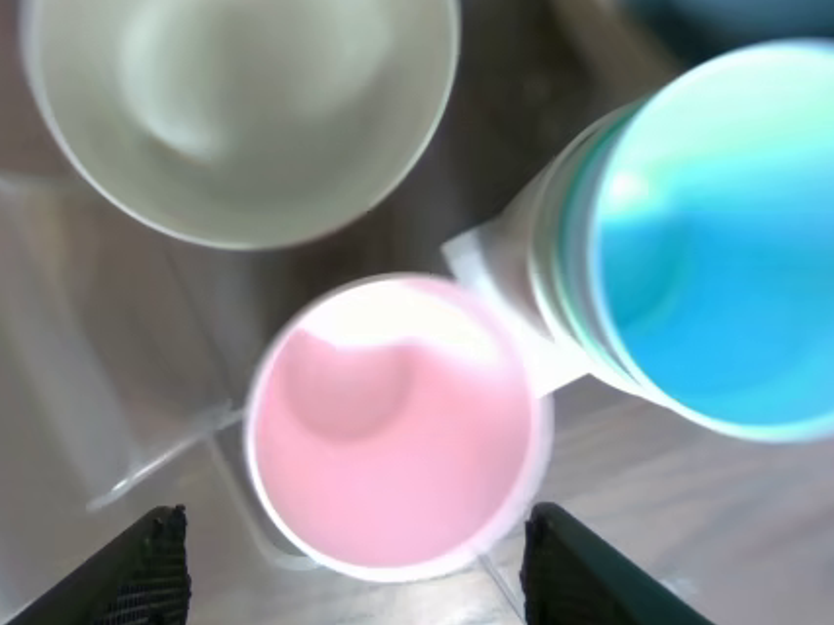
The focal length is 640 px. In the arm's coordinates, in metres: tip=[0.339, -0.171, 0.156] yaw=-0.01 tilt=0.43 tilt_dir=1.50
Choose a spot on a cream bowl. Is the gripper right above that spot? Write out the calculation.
Cream bowl: pixel (239, 81)
Going straight down, the gripper lands at: (324, 388)
Gap right in the image ~ -0.031 m
Gap up in the image ~ 0.113 m
Image right, in the arm's axes = (cos(yaw), sin(yaw)) = (cos(-0.01), sin(-0.01)) = (1.000, -0.010)
Image up, in the arm's axes = (-sin(yaw), cos(yaw)) = (0.010, 1.000)
Move = gap right * image right + gap up * image up = -0.031 * (1.000, -0.010) + 0.113 * (0.010, 1.000) = (-0.030, 0.113) m
New position = tip + move = (0.339, -0.171) + (-0.030, 0.113) = (0.309, -0.058) m
Distance to move = sqrt((-0.030)**2 + 0.113**2) = 0.117 m
Lined up (within 0.02 m)? 0.117 >= 0.02, so no
